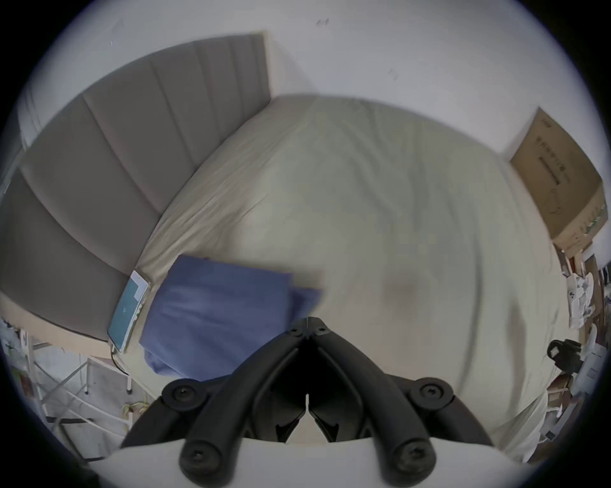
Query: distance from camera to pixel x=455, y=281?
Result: 25.7 centimeters
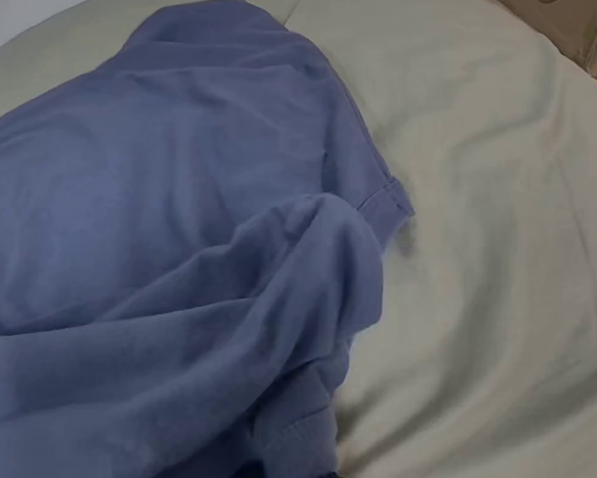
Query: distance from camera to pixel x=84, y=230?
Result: 17.0 centimeters
